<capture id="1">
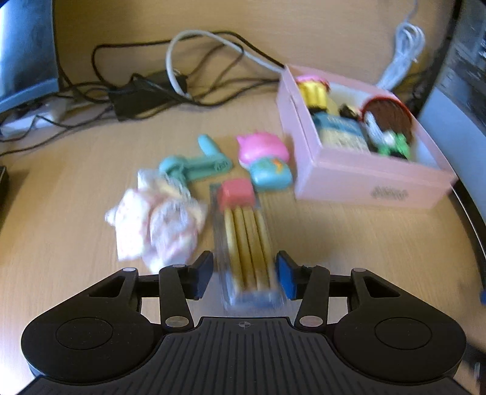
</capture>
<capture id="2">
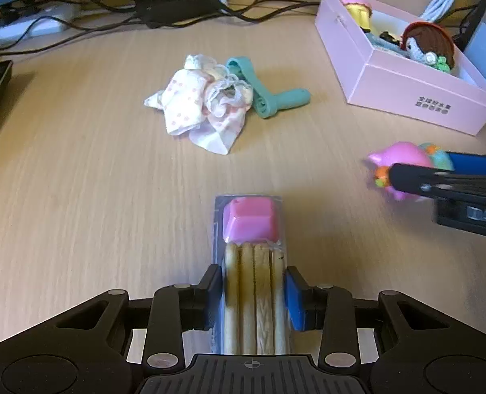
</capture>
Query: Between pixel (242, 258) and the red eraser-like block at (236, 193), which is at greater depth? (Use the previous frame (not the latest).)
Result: I'd go with the red eraser-like block at (236, 193).
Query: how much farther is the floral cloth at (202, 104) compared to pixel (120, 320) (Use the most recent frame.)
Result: By about 5.1 in.
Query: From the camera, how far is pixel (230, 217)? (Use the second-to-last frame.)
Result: Depth: 6.1 in.
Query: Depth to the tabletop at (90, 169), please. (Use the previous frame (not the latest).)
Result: Close to 8.5 in.
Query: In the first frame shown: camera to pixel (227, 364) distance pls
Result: 1.8 in, roughly.
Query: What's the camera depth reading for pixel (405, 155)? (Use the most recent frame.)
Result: Depth: 7.5 in.
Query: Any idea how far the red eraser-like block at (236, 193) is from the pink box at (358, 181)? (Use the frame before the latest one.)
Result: They're about 4.4 in apart.
